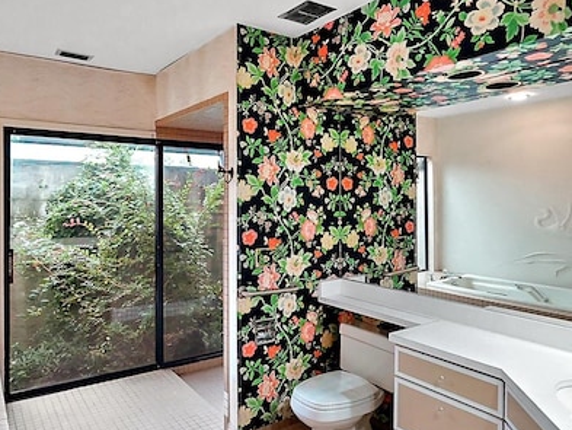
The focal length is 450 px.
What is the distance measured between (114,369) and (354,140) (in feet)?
8.70

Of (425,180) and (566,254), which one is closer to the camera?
(566,254)

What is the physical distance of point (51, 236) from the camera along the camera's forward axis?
3.34 metres

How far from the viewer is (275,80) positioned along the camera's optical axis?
2.83 m

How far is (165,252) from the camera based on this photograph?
385 cm

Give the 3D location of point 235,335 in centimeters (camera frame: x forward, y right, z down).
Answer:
(275, -32, 74)

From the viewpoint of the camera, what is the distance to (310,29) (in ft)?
9.20

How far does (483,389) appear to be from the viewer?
184cm

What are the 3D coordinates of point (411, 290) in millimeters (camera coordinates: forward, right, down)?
(2860, 761, 465)

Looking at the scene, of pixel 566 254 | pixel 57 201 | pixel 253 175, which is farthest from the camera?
pixel 57 201

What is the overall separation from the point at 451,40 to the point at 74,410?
3237 mm

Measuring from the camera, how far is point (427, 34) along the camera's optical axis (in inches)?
86.2

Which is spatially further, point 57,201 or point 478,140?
point 57,201

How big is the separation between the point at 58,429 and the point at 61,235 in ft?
4.54

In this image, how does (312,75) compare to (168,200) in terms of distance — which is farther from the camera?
(168,200)

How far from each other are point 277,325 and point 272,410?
53 centimetres

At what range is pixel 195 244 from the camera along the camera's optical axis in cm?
400

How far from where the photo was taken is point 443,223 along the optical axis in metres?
2.76

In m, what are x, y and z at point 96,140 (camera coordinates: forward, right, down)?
(3.50, -1.53, -0.60)

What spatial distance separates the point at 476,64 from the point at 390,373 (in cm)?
173

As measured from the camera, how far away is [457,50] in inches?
81.3

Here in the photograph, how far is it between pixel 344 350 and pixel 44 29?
109 inches

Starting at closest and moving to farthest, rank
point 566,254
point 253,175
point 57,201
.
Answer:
point 566,254 → point 253,175 → point 57,201
